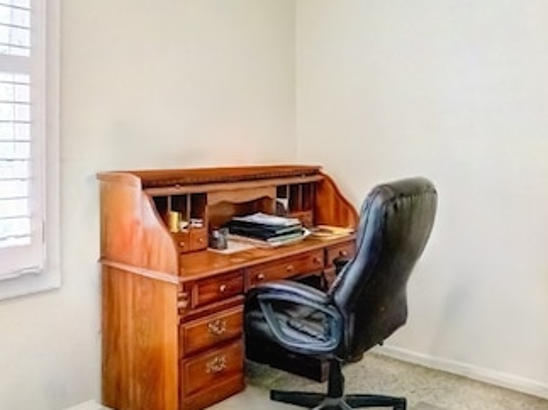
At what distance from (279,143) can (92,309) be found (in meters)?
1.53

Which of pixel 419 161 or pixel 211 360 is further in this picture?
pixel 419 161

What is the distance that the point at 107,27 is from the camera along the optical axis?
268 centimetres

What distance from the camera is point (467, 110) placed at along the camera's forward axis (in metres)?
2.91

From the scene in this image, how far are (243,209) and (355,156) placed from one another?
2.51 ft

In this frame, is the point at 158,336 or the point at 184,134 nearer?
the point at 158,336

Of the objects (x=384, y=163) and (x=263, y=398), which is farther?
(x=384, y=163)

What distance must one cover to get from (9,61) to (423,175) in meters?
2.07

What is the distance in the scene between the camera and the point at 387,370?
10.2ft

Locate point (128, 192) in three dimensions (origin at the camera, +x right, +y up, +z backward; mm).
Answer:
(-623, 59, -2544)

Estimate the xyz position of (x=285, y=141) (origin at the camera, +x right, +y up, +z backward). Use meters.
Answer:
(0.09, 0.42, -3.68)

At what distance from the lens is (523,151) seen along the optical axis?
8.93 ft

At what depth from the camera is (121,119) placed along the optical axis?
2.77 metres

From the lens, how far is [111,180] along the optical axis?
8.60ft

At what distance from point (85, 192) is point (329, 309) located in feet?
4.12

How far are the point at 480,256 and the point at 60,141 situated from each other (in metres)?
2.11

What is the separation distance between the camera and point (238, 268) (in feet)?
8.33

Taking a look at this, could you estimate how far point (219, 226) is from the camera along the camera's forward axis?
3099mm

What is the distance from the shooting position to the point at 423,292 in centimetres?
319

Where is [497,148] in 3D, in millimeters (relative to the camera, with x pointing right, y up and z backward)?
(1154, 293, -2812)

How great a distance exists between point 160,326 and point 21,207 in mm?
741
